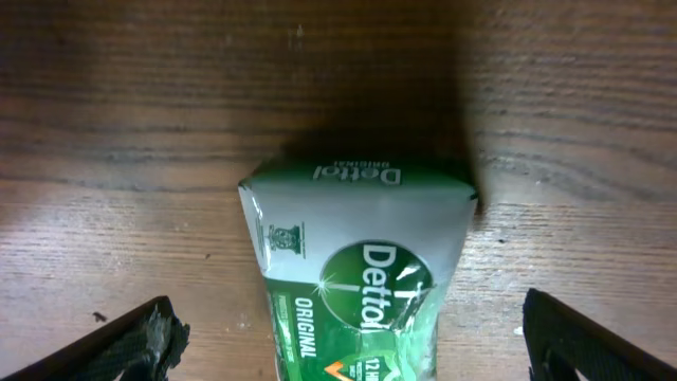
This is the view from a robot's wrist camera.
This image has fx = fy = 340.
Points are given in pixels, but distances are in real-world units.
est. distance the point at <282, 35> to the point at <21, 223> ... 11.7 centimetres
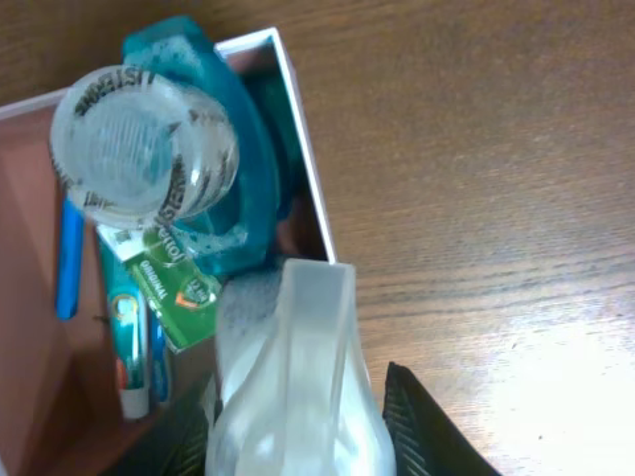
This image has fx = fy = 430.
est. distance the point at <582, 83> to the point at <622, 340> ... 15.5 centimetres
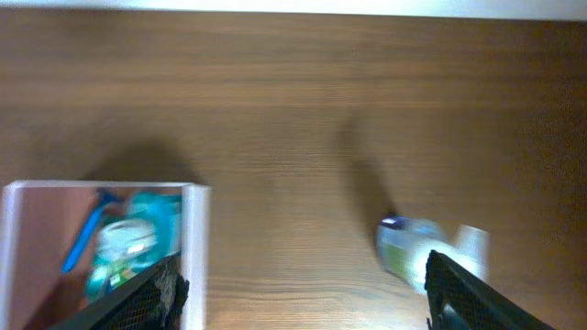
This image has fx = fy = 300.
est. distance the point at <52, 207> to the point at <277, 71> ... 35.1 centimetres
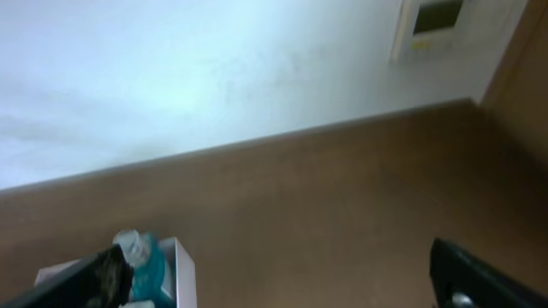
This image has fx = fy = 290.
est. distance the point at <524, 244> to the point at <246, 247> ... 43.7 centimetres
